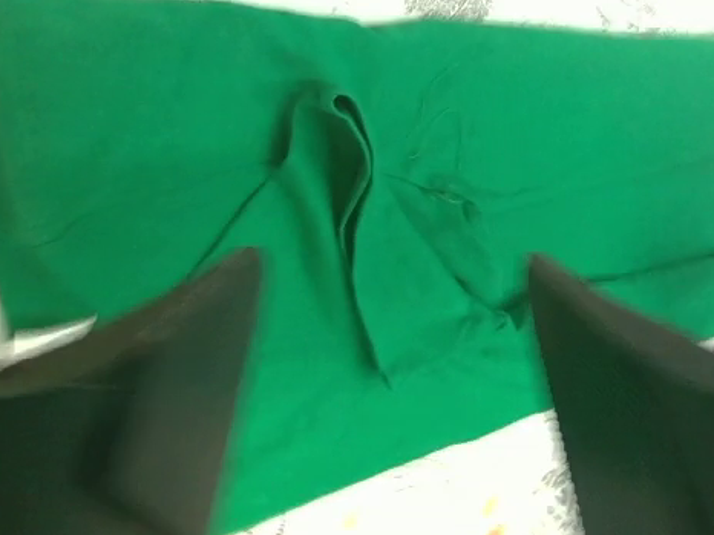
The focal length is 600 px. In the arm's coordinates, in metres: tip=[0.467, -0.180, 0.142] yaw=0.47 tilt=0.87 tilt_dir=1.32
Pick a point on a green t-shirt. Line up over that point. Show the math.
Green t-shirt: pixel (115, 141)
Where the gripper would land: (214, 178)
Error right in the image: about -0.035 m
Error up in the image: about 0.019 m
Image right, in the arm's axes = (cos(yaw), sin(yaw)) = (cos(0.47), sin(0.47)) = (0.892, 0.453)
Image up, in the arm's axes = (-sin(yaw), cos(yaw)) = (-0.453, 0.892)
Move = error right * image right + error up * image up = -0.035 * (0.892, 0.453) + 0.019 * (-0.453, 0.892) = (-0.040, 0.001) m
Target = tip + move = (0.467, -0.180) + (-0.040, 0.001) = (0.427, -0.179) m
Length of the move = sqrt((-0.040)^2 + 0.001^2) = 0.040 m
Lined up before moving (within 0.02 m)? 0.040 >= 0.02, so no
